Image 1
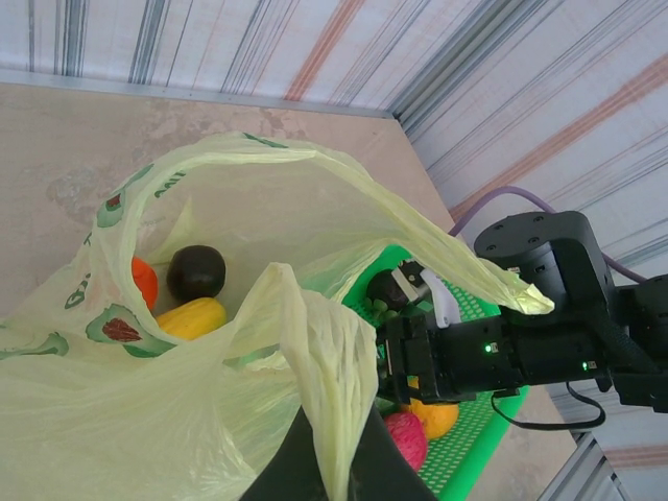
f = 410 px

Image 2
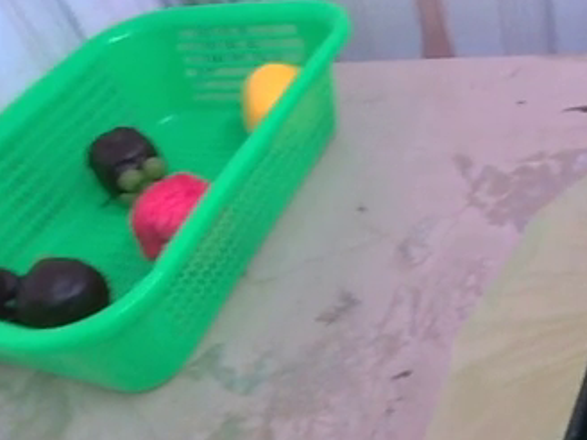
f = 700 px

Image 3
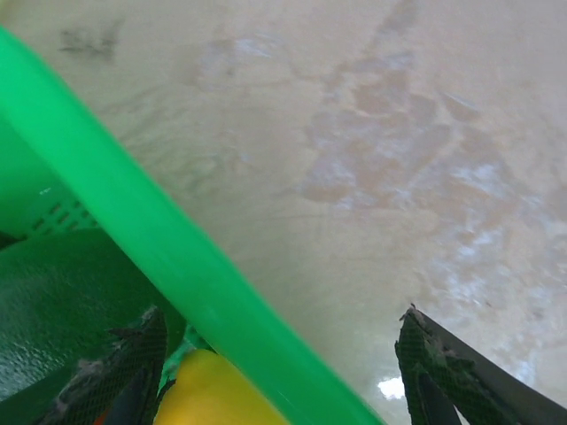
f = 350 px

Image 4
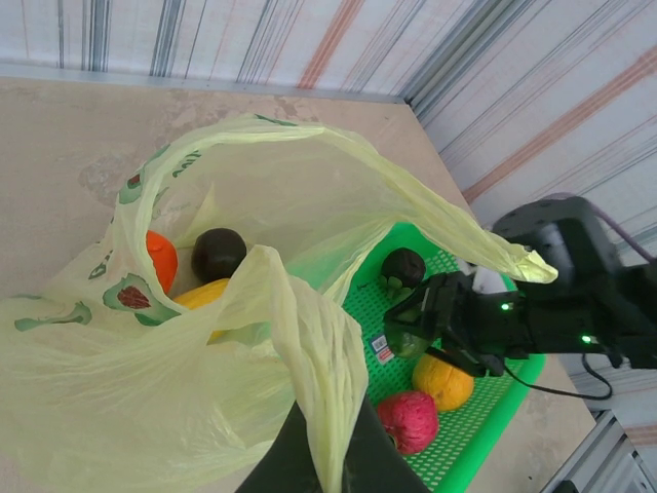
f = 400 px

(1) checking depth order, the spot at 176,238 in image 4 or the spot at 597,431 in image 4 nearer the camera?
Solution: spot at 176,238 in image 4
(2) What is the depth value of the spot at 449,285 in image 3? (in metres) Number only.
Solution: 0.173
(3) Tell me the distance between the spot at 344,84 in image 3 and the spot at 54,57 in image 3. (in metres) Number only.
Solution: 0.152
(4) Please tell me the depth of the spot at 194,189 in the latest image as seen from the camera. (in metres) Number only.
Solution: 0.474
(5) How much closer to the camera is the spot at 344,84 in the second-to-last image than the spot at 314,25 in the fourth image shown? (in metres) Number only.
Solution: 0.451
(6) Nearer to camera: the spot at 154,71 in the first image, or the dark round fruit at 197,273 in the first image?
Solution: dark round fruit at 197,273 in the first image
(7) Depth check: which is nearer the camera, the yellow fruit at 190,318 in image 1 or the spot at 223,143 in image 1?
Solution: spot at 223,143 in image 1
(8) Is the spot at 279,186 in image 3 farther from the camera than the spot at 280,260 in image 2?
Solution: No.
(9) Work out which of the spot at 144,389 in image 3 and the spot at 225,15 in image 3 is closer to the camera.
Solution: spot at 144,389 in image 3
